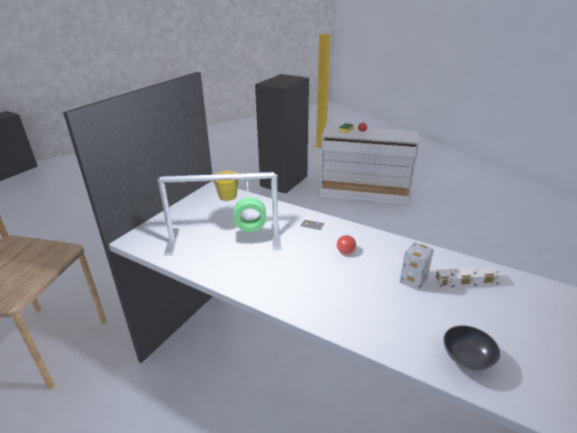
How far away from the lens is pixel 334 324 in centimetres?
117.2

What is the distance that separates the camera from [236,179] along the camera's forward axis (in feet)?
4.567

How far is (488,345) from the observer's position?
107.2 cm

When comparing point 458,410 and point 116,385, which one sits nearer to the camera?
point 458,410

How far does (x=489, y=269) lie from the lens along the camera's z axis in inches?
51.74

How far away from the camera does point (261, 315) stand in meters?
1.227

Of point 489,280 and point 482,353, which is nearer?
point 482,353

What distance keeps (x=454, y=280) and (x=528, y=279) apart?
0.860 ft

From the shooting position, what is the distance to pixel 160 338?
6.290 ft

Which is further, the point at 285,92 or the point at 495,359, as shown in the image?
the point at 285,92

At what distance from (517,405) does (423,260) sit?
1.412ft

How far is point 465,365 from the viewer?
1.003 metres

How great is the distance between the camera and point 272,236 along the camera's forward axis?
1525 mm

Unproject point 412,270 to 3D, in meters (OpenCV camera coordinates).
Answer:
(0.382, 0.165, 1.267)

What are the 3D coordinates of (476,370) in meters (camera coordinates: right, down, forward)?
(0.459, 0.375, 1.005)

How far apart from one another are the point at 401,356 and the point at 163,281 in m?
1.143

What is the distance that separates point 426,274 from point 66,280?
6.535 feet
